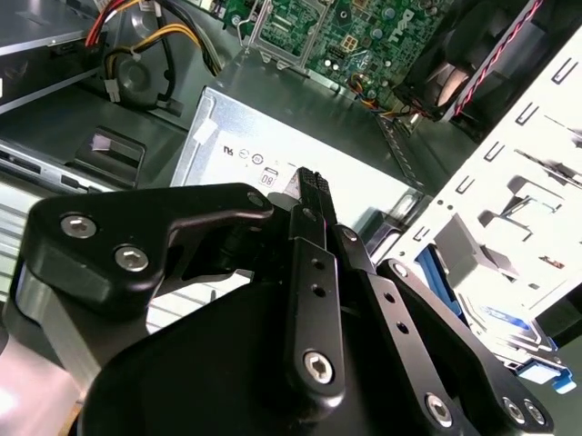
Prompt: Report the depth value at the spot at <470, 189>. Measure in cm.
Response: Estimated at 19.6 cm.

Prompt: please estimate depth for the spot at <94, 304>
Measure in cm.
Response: The spot at <94, 304> sits about 6.5 cm away.

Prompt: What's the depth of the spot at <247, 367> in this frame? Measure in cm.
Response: About 6.7 cm from the camera.

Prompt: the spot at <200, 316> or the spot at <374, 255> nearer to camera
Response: The nearer one is the spot at <200, 316>.

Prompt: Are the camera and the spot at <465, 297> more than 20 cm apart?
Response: Yes

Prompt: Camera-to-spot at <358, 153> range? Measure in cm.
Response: Somewhere near 21.6 cm.

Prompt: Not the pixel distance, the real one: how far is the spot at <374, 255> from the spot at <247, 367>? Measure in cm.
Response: Just about 17.1 cm.

